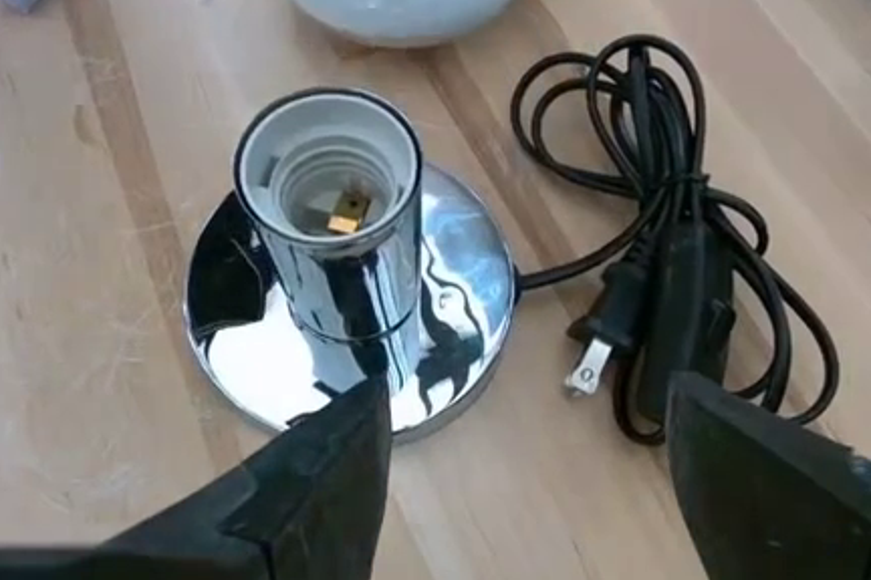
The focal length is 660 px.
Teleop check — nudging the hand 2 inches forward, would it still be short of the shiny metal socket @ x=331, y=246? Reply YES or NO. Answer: NO.
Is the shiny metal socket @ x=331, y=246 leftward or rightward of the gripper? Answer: Left.
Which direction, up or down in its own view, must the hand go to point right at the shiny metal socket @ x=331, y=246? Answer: Up.
